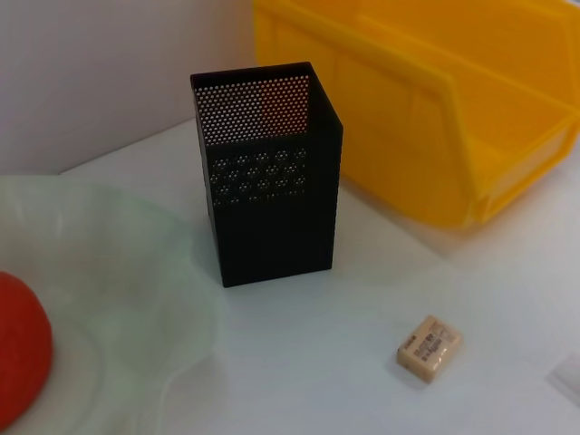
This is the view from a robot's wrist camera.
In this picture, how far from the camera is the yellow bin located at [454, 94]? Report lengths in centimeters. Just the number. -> 29.5
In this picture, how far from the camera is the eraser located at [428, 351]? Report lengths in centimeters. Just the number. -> 29.6
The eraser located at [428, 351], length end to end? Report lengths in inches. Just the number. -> 1.3
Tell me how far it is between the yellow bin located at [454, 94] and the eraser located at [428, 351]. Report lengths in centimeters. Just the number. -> 13.7
